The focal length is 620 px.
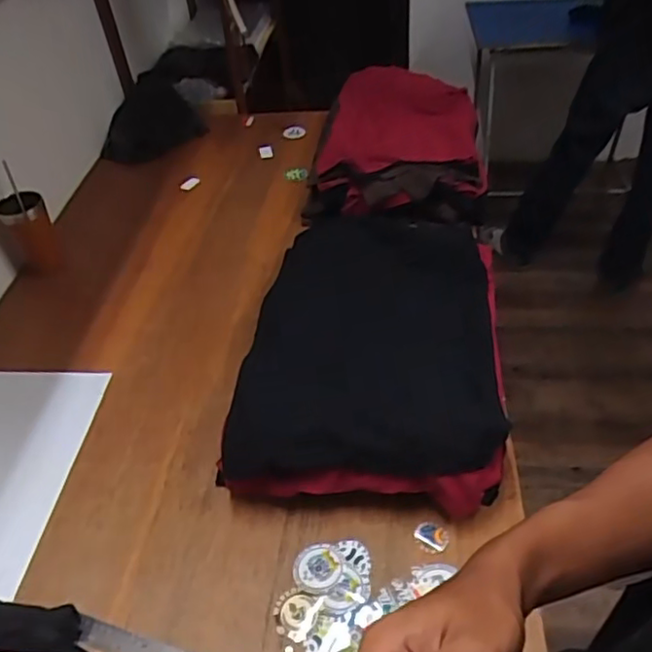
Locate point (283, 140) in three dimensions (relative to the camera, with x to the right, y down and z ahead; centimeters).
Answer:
(-10.7, -46.9, 156.7)

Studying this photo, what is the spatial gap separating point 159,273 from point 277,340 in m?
0.344

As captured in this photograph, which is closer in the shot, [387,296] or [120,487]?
[120,487]

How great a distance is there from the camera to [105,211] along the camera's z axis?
1.291 meters

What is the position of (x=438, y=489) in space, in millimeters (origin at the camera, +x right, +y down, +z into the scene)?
(136, 198, 750)

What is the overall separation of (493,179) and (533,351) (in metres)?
0.855

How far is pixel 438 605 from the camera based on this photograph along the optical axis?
32.0cm

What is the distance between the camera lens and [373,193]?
3.990ft

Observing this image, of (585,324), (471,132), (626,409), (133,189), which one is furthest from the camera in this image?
(585,324)

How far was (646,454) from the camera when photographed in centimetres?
42.2

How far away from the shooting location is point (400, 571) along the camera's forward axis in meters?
0.736

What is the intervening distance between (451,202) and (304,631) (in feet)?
2.685

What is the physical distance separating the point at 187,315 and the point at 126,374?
0.453 feet

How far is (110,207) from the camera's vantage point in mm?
1300

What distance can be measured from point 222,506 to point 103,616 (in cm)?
18.3

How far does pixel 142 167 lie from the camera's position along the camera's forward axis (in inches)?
53.14

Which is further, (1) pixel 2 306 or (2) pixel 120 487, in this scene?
(1) pixel 2 306

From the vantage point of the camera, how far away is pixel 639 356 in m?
1.974

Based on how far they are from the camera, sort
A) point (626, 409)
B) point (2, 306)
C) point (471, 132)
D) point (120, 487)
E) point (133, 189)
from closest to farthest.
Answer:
point (120, 487) < point (2, 306) < point (133, 189) < point (471, 132) < point (626, 409)

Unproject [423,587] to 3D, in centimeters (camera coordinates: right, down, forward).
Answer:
(11.2, 29.9, 70.9)

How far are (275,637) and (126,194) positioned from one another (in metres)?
0.959

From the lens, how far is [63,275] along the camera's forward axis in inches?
48.08

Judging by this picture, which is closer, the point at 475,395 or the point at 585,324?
the point at 475,395
